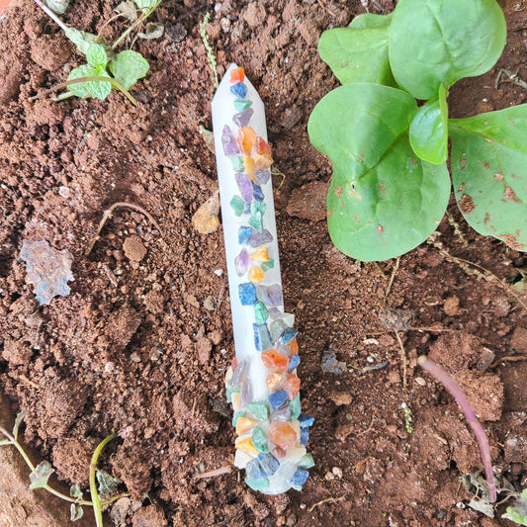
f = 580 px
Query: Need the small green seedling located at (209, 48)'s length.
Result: approx. 2.9 cm
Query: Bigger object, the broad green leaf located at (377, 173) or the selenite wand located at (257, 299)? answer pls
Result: the selenite wand
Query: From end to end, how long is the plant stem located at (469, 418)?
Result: approx. 6.3 cm
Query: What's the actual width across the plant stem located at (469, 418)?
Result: approx. 0.4 cm
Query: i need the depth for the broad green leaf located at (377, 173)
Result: approx. 19.4 cm
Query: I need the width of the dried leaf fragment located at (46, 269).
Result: approx. 2.0 cm
